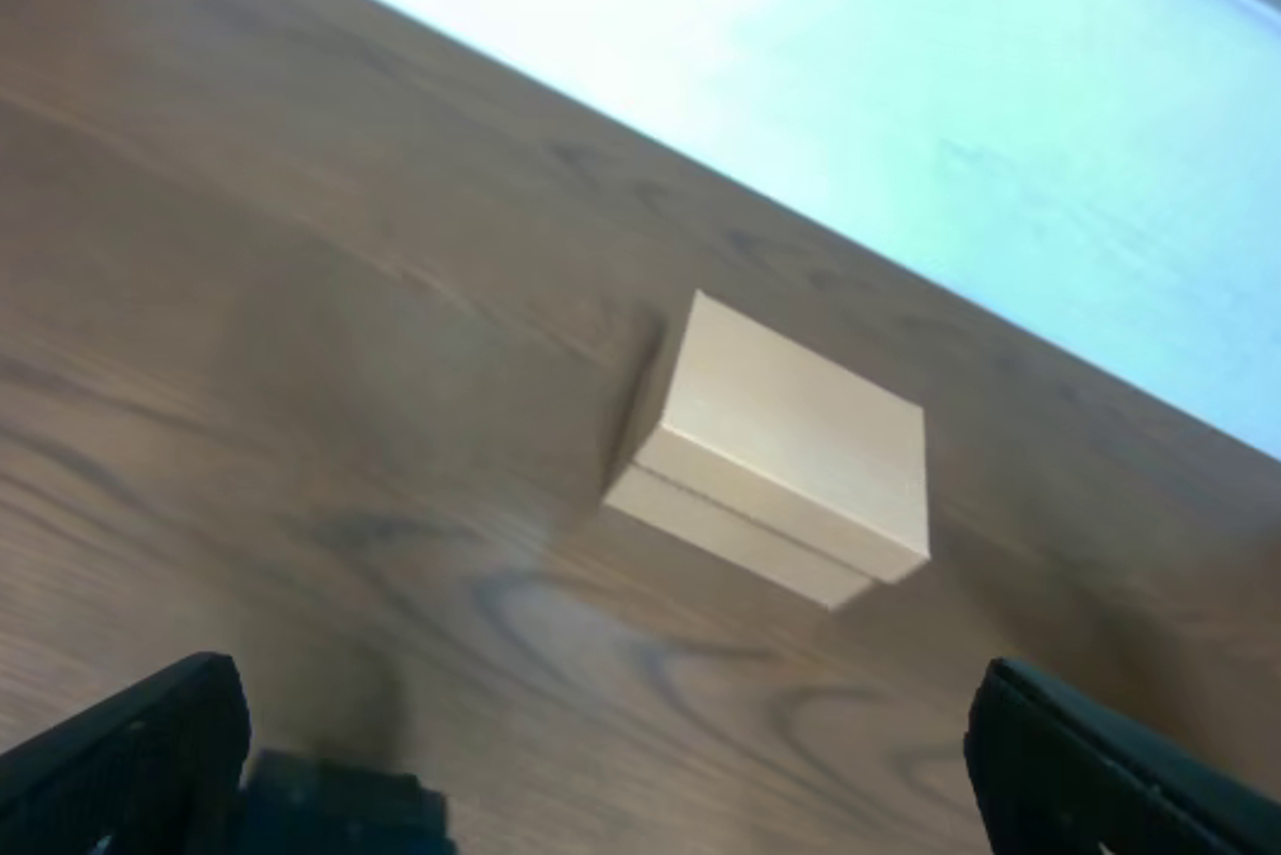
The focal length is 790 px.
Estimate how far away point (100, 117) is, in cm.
58.0
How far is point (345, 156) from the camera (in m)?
0.655
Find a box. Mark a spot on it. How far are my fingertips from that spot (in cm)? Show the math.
Where the fingertips would meet: pixel (595, 698), depth ≈ 9.5 cm
Box: pixel (771, 454), depth ≈ 49.7 cm
Forward = object depth - fingertip depth = 49.7 - 9.5 = 40.2 cm
Right of the fingertips ≈ 10.7 cm
Down from the fingertips ≈ -1.2 cm
Total distance = sqrt(forward^2 + right^2 + down^2) = sqrt(40.2^2 + 10.7^2 + (-1.2)^2) = 41.6 cm
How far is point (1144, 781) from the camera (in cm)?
6.6
